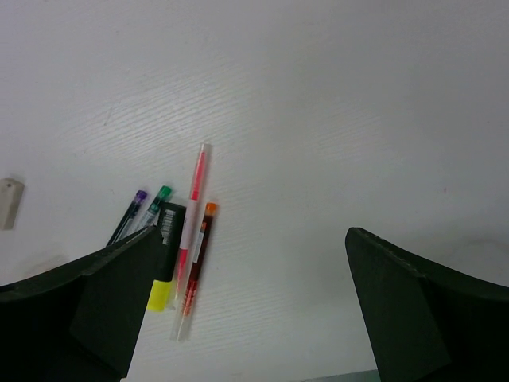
Only counting the approach direction, the red pen located at [198, 255] is forward of the fingertip plane by 2.5 inches.
From the hand's current position, the pink pen located at [190, 213] is to the left.
The along-axis distance from the fingertips to the pink pen located at [190, 213] works out to 3.7 inches.
The side-to-side move that centers the gripper on the red pen located at [198, 255] is 2.0 inches to the left.
